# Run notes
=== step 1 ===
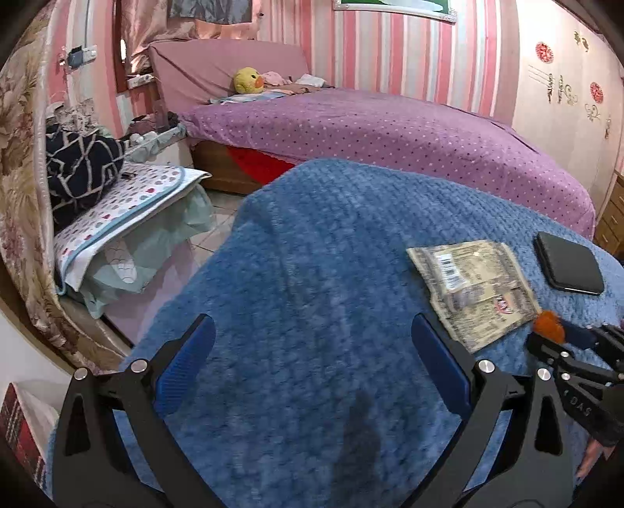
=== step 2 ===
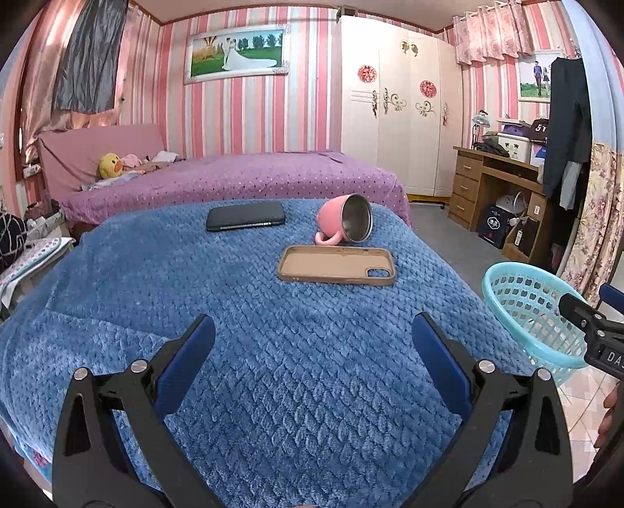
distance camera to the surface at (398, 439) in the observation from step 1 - 10 cm
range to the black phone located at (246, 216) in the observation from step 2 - 45 cm
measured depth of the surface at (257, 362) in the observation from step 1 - 13 cm
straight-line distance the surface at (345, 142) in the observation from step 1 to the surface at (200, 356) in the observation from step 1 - 86 cm
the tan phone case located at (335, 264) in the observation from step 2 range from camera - 32 cm
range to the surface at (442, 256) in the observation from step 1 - 18 cm
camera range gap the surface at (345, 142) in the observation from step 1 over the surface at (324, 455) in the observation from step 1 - 72 cm
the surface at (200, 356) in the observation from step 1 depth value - 9 cm
